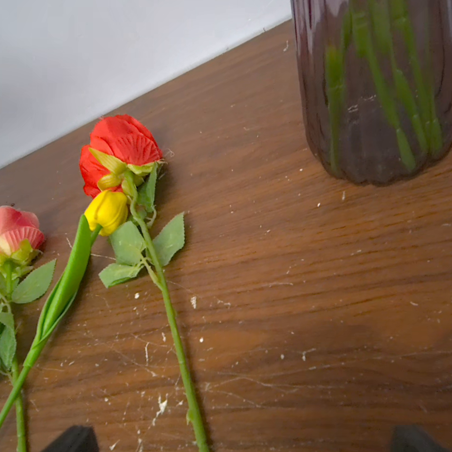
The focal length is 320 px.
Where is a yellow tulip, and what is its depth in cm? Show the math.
Pixel: (108, 209)
Edge pixels: (90, 228), (124, 194)
Span in the image = sqrt((124 - 90)^2 + (228 - 194)^2) = 48 px
Real span ≈ 4.6 cm
Distance from the camera = focal length * real span / span in the image = 320 * 4.6 / 48 = 30.7 cm
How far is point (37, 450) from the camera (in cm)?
23.1
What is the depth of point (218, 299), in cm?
22.9
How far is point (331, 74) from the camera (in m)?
0.176
